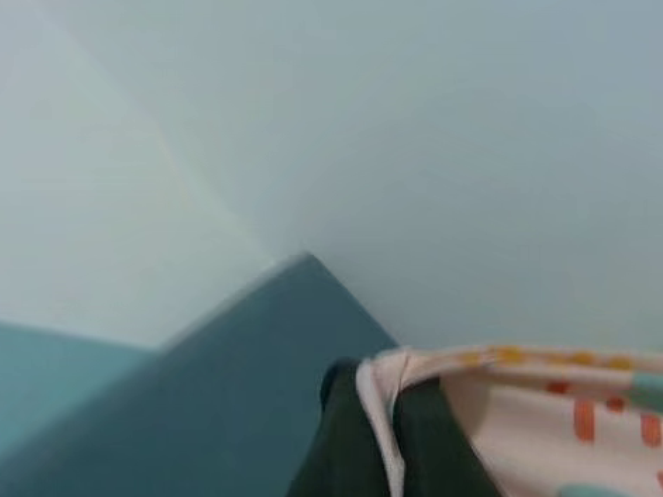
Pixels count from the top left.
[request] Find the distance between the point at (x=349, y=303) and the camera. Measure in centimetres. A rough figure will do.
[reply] 81 centimetres
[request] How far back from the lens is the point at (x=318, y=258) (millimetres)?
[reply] 862 millimetres
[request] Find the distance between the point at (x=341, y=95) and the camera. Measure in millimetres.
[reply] 783 millimetres
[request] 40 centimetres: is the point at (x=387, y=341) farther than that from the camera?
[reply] Yes
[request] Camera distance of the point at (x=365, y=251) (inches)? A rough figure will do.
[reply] 33 inches
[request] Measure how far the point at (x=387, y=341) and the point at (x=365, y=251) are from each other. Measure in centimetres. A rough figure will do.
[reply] 13 centimetres
